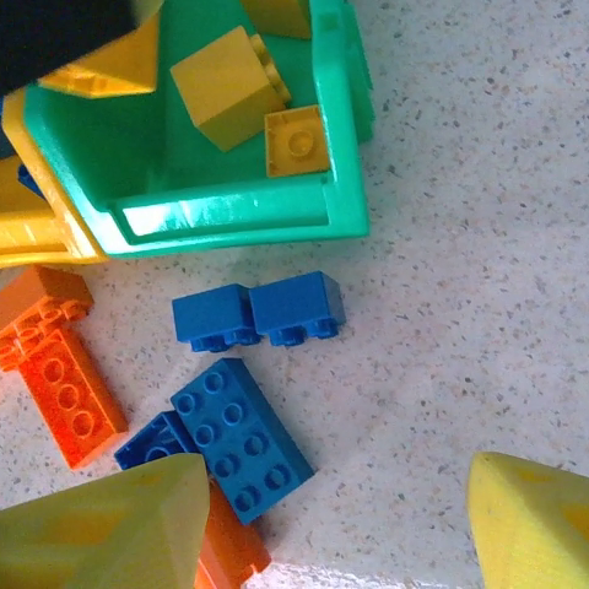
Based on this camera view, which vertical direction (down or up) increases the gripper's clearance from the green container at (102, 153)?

down

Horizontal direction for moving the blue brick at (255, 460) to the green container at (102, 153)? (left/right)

left

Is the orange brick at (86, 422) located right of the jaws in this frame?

no

